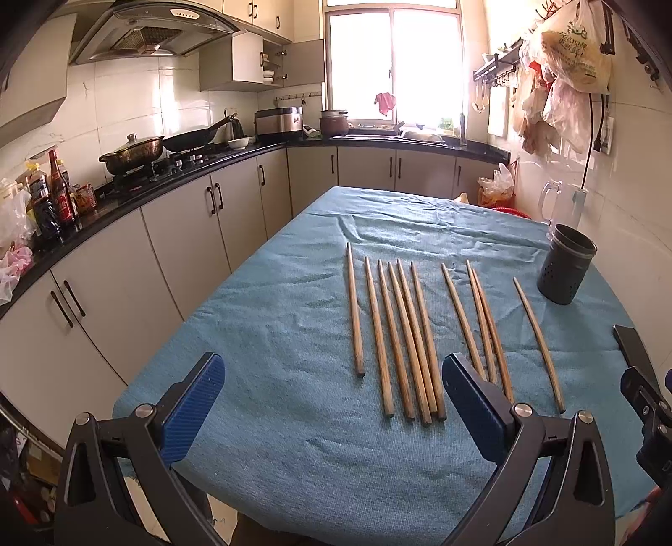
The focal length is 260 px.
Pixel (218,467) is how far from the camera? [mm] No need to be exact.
138
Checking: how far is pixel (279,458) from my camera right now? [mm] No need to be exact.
151
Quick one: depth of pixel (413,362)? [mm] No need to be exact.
221
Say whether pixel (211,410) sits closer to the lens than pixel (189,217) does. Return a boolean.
True
